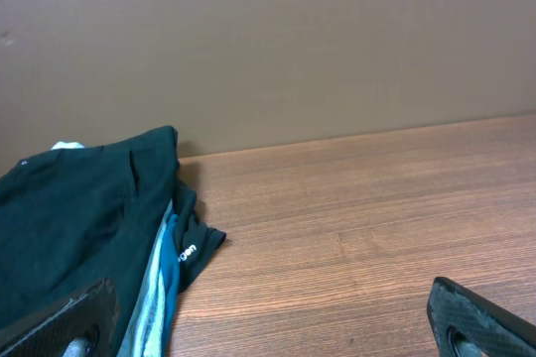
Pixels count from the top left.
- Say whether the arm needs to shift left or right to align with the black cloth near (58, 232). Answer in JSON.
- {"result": "left"}
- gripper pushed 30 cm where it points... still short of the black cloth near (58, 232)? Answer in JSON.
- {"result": false}
